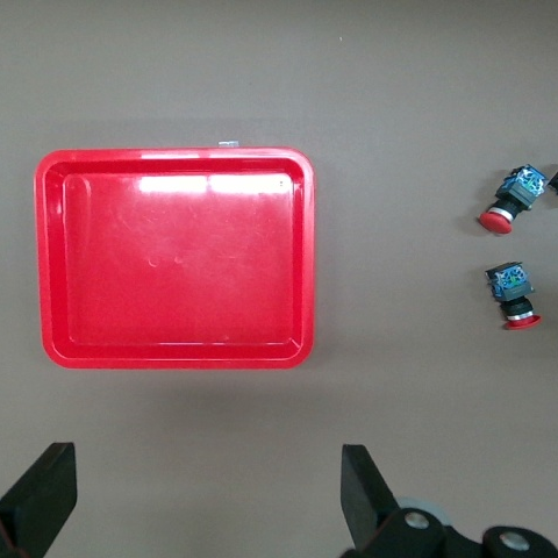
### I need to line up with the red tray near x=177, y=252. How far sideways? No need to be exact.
Left by 7 cm

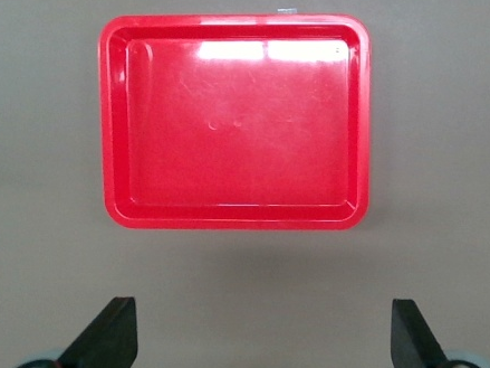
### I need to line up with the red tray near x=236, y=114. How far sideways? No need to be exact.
Left by 6 cm

